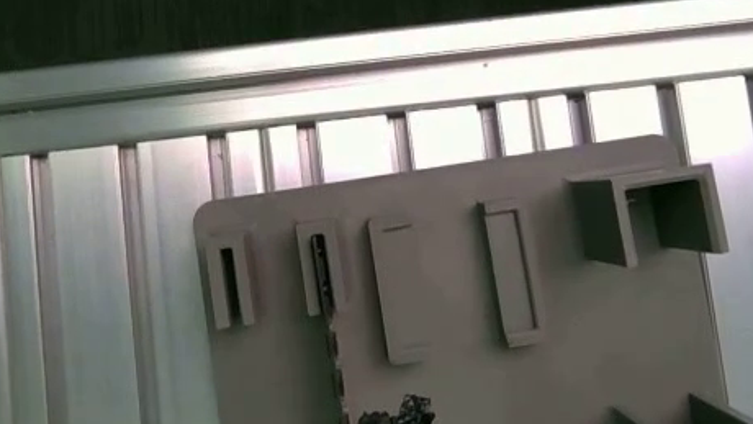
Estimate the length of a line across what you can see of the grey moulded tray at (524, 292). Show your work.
Physical span ~ 20.8 cm
Opposite edges: (220, 400), (713, 327)
Apparent span = sqrt((713 - 220)**2 + (400 - 327)**2) = 498 px
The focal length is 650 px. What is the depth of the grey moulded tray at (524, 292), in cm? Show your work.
Depth = focal length * physical span / apparent span = 650 * 20.8 / 498 = 27.1 cm
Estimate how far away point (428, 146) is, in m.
0.280
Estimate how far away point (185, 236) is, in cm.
27.8
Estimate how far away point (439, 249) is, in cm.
27.1
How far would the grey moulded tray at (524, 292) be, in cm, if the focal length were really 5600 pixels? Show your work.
Depth = focal length * physical span / apparent span = 5600 * 20.8 / 498 = 233.9 cm
